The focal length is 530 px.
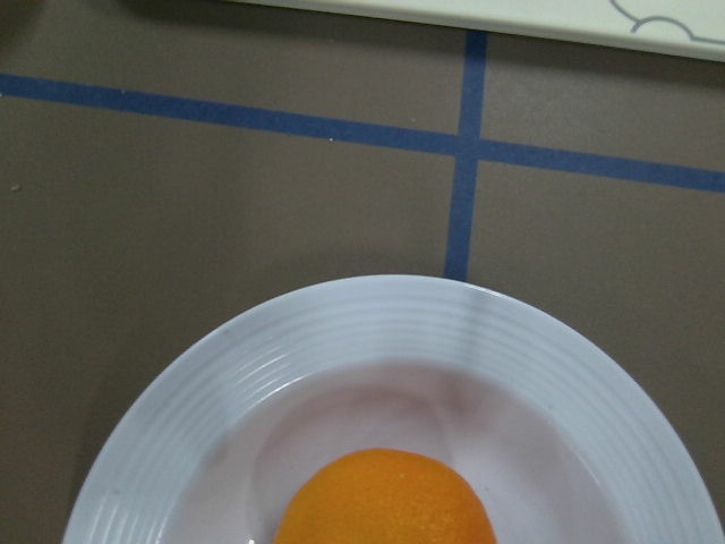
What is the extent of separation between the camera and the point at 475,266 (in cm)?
22.5

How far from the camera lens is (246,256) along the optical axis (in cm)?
22.3

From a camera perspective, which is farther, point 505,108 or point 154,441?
point 505,108

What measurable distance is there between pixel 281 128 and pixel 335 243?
58 millimetres

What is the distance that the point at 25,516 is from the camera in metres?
0.202

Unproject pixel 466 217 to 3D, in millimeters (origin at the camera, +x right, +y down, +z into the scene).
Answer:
(45, -25, 229)

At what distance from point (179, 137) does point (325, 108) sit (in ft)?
0.217

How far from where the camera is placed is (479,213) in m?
0.229

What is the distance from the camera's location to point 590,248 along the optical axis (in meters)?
0.227

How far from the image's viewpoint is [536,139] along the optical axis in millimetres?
236

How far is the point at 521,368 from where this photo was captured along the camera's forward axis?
184 millimetres

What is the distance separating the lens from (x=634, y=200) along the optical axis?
0.232 meters

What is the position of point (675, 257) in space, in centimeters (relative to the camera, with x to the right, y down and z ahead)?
(13.6, -0.7, 22.8)

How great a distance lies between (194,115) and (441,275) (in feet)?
0.430

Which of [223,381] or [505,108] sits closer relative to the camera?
[223,381]

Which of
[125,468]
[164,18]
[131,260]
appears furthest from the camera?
[164,18]

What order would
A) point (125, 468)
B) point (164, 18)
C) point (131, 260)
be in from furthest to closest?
point (164, 18) > point (131, 260) > point (125, 468)

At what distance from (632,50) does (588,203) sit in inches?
3.14

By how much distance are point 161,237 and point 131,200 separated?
0.071ft

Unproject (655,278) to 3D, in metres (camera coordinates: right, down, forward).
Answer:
(0.126, 0.002, 0.226)

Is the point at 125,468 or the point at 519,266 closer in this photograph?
the point at 125,468

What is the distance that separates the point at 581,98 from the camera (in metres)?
0.241

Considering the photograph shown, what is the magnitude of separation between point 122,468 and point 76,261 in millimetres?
96
